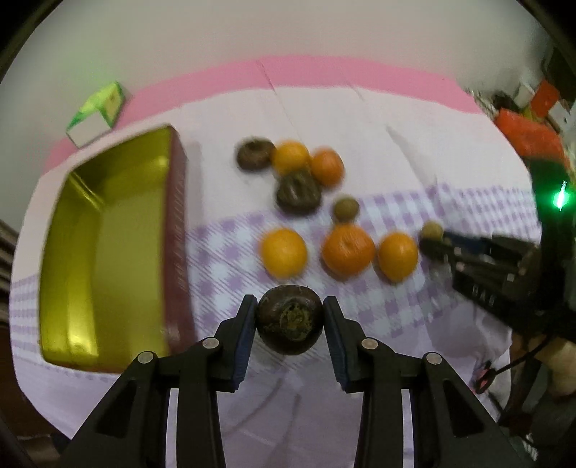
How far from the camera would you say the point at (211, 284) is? 7.2in
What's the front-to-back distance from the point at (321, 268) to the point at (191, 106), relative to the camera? 3.8in
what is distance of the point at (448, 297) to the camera 7.4in
